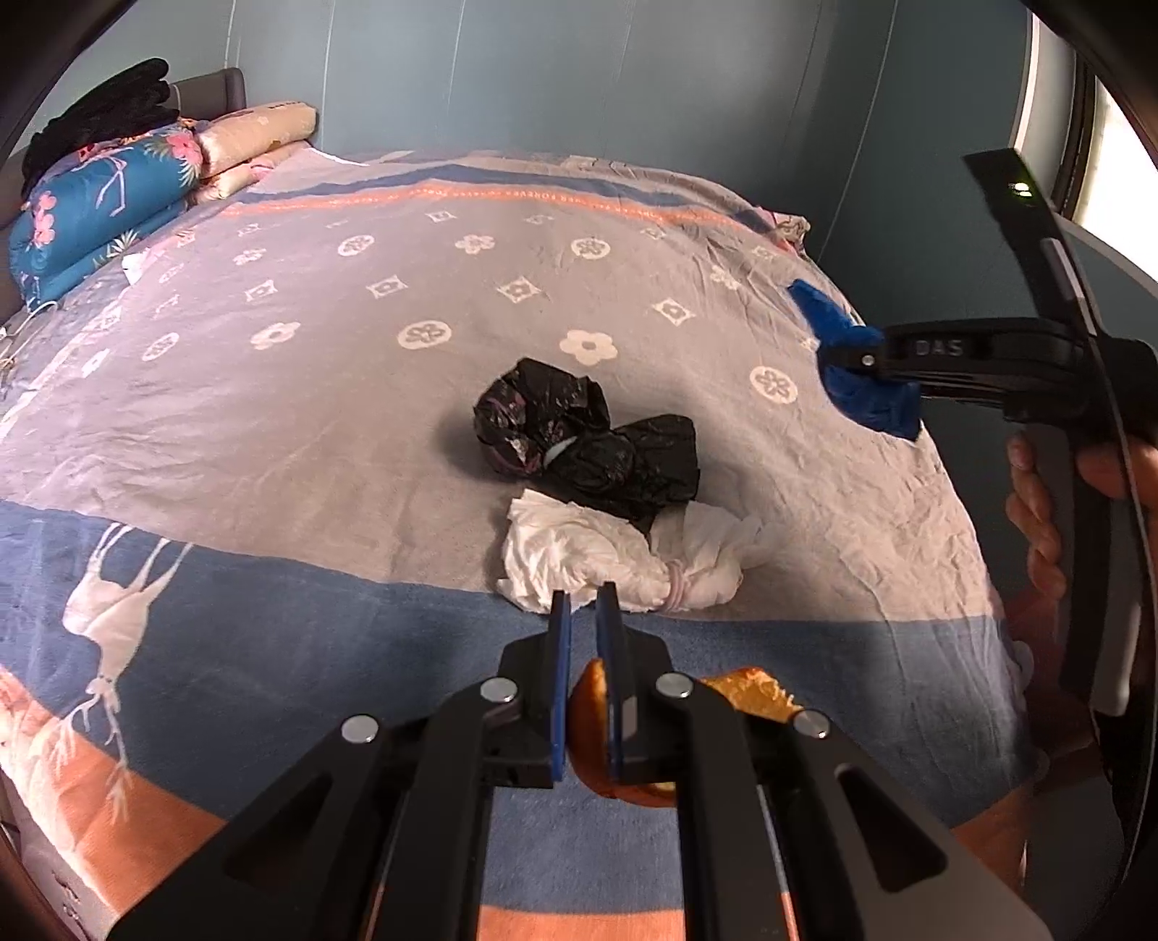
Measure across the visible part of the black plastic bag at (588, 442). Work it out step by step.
True size ≈ 12.4 cm
Edges: (479, 399), (697, 486)
Size in pixels = sqrt((697 - 479)^2 + (486 - 399)^2) = 235 px
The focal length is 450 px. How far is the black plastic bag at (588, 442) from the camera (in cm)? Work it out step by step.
Depth = focal length * true size / size in pixels = 450 * 12.4 / 235 = 23.7 cm
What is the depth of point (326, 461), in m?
0.230
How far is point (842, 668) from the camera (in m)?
0.180
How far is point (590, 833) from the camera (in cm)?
12.5
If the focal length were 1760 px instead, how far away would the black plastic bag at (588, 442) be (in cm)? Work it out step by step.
Depth = focal length * true size / size in pixels = 1760 * 12.4 / 235 = 92.9 cm
